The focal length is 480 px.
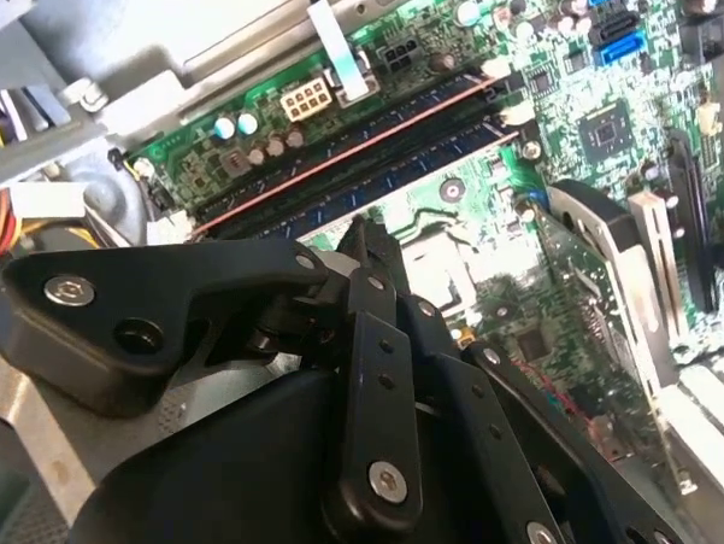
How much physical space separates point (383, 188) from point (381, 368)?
11.8 centimetres

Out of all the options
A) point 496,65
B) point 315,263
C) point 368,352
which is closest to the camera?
point 368,352

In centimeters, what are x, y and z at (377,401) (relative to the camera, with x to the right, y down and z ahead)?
(0.2, 2.0, 7.6)

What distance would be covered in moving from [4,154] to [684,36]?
0.839ft

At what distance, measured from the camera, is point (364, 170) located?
21.1cm

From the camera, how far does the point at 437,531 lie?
67mm

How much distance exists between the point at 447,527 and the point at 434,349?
43 millimetres

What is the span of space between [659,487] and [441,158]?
0.651 ft

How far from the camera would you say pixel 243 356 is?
10.1cm

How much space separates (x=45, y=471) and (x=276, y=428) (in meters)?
0.03

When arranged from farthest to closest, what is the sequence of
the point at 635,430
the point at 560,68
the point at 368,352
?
the point at 635,430, the point at 560,68, the point at 368,352

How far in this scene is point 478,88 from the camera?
0.570 ft

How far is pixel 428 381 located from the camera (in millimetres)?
98

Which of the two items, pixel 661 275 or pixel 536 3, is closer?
pixel 536 3

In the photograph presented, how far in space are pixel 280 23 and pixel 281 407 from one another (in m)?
0.18

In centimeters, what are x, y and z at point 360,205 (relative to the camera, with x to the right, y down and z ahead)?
(-0.1, -2.7, 19.1)

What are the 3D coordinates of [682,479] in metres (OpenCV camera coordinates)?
(0.154, 0.100, 0.230)

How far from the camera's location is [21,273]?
0.216ft

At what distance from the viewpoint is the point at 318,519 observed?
0.06 m

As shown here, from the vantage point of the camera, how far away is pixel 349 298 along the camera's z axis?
107 mm

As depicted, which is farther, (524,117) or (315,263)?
(524,117)

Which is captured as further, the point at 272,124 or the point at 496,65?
the point at 272,124

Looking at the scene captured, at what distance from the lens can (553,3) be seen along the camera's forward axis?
0.614 feet
